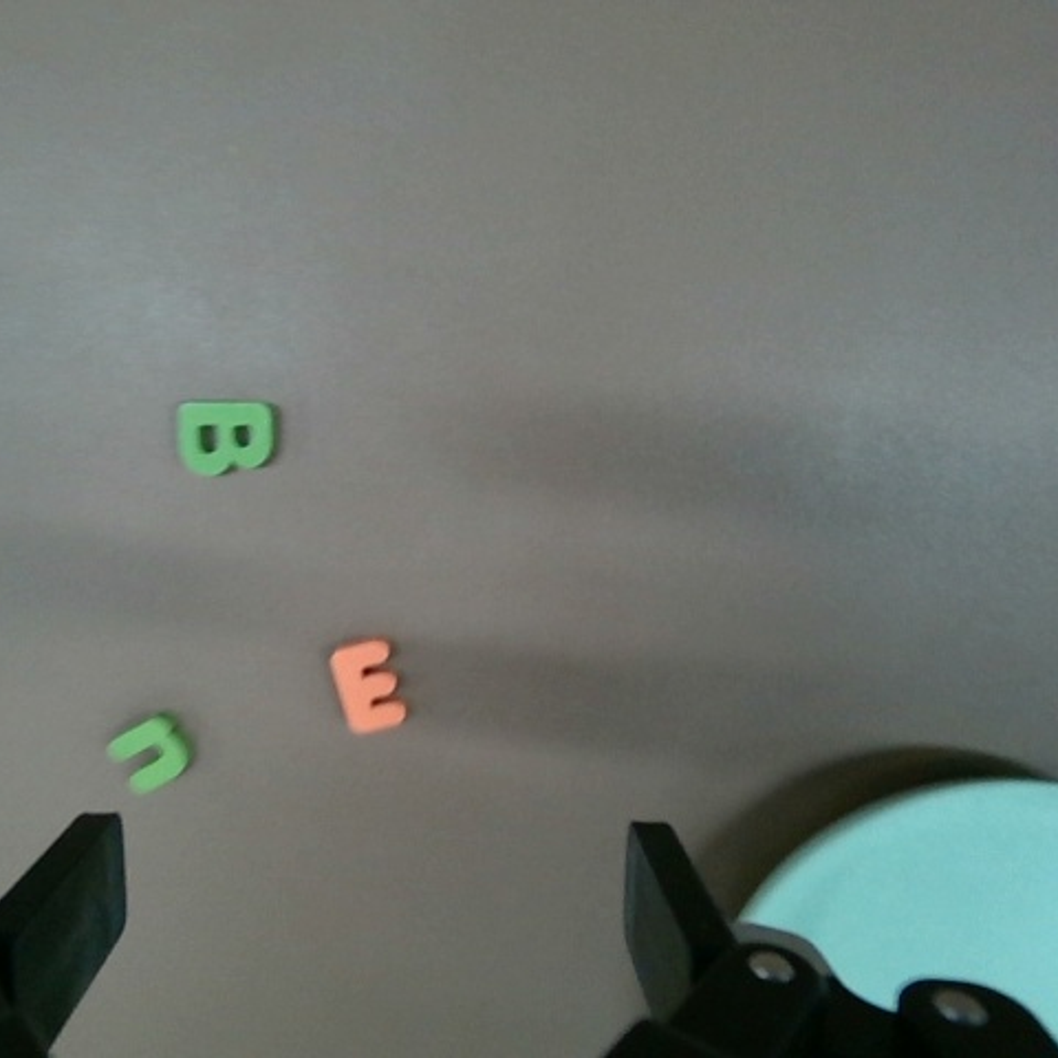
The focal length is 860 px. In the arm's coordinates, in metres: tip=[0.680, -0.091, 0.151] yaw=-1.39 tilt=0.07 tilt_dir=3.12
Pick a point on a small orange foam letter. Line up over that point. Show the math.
Small orange foam letter: at (366, 688)
Where the gripper would land: (407, 649)
Gap right in the picture ≈ -0.015 m
Gap up in the picture ≈ -0.013 m
Picture right, in the arm's axes = (cos(yaw), sin(yaw)) = (cos(-1.39), sin(-1.39)) = (0.180, -0.984)
Picture up, in the arm's axes = (-sin(yaw), cos(yaw)) = (0.984, 0.180)
Move = gap right × picture right + gap up × picture up = -0.015 × (0.180, -0.984) + (-0.013) × (0.984, 0.180) = (-0.015, 0.012) m
Goal = tip + move = (0.680, -0.091) + (-0.015, 0.012) = (0.665, -0.079) m
Length of the move = √((-0.015)² + 0.012²) = 0.019 m
Lined up before moving (within 0.02 m)? 0.019 < 0.02, so yes
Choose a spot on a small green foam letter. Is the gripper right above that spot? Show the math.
Small green foam letter: at (225, 435)
Where the gripper would land: (407, 649)
Gap right in the picture ≈ -0.060 m
Gap up in the picture ≈ 0.077 m
Picture right, in the arm's axes = (cos(yaw), sin(yaw)) = (cos(-1.39), sin(-1.39)) = (0.180, -0.984)
Picture up, in the arm's axes = (-sin(yaw), cos(yaw)) = (0.984, 0.180)
Move = gap right × picture right + gap up × picture up = -0.060 × (0.180, -0.984) + 0.077 × (0.984, 0.180) = (0.065, 0.073) m
Goal = tip + move = (0.680, -0.091) + (0.065, 0.073) = (0.745, -0.018) m
Length of the move = √(0.065² + 0.073²) = 0.098 m
Lined up (within 0.02 m)? 0.098 ≥ 0.02, so no
